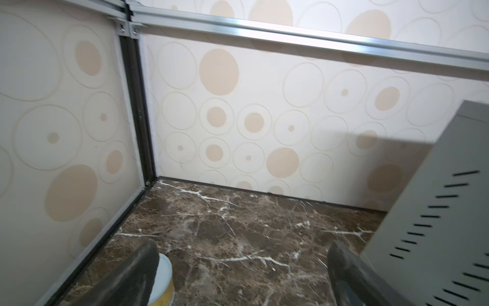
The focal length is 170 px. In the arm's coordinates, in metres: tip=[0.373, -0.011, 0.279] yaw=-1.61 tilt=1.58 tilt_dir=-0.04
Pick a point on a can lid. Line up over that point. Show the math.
Can lid: pixel (163, 271)
Going straight down, the gripper lands: below the image
Gap right in the image ~ -0.099 m
Gap up in the image ~ 0.109 m
Image right, in the arm's axes = (cos(yaw), sin(yaw)) = (cos(-1.61), sin(-1.61)) = (-0.039, -0.999)
Image up, in the arm's axes = (-sin(yaw), cos(yaw)) = (0.999, -0.039)
Move = gap right * image right + gap up * image up = -0.099 * (-0.039, -0.999) + 0.109 * (0.999, -0.039) = (0.113, 0.095) m
Goal = tip + move = (0.373, -0.011) + (0.113, 0.095) = (0.486, 0.084) m
Length of the move = sqrt(0.113**2 + 0.095**2) = 0.148 m
Lined up to begin with (within 0.02 m)? 0.148 >= 0.02, so no
